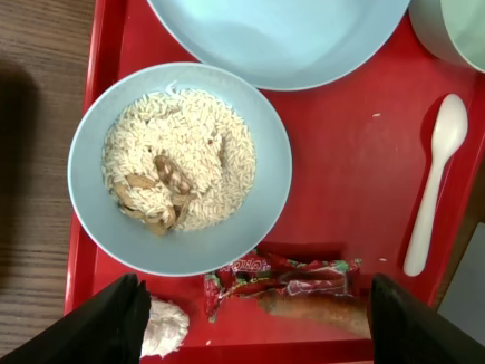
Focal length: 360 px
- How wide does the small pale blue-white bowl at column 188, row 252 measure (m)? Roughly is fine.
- 0.12 m
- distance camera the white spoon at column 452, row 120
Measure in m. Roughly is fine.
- 0.29 m
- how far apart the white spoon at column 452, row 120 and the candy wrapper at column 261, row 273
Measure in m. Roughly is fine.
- 0.19 m
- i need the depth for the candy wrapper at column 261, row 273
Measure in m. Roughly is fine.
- 0.27 m
